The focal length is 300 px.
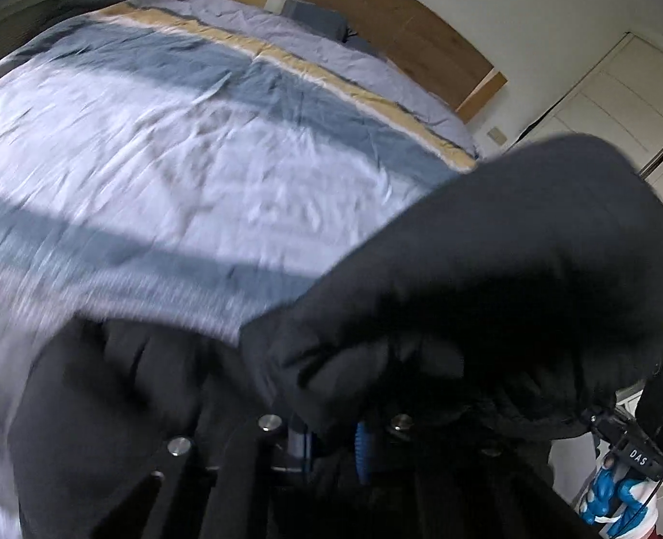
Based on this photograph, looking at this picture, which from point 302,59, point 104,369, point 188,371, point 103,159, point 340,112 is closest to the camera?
point 104,369

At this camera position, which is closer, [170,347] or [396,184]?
[170,347]

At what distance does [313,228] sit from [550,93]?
6.855ft

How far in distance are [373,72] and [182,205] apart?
1040 millimetres

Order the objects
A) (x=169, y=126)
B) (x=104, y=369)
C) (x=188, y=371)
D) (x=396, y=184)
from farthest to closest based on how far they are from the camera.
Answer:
(x=396, y=184) → (x=169, y=126) → (x=188, y=371) → (x=104, y=369)

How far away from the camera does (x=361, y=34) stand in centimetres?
107.2

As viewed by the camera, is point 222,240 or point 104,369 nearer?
point 104,369

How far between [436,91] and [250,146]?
140.7cm

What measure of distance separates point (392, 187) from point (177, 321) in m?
0.458

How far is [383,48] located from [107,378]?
1577mm

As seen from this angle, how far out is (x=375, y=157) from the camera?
1.975ft

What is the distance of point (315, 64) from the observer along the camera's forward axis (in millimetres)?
872

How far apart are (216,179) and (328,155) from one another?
231mm

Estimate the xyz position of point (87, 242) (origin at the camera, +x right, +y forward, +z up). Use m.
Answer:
(-0.220, 0.199, 0.028)

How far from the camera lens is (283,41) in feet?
2.694

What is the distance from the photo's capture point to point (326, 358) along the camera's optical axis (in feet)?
0.300

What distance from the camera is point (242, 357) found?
165mm

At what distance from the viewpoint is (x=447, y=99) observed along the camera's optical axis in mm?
1365

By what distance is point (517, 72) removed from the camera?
121.8cm

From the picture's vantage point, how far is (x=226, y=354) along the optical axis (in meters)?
0.166

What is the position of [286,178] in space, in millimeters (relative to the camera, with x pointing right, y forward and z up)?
(-62, 394, 127)

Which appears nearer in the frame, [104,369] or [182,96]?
[104,369]

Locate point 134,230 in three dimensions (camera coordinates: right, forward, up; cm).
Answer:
(-18.6, 23.4, 3.9)
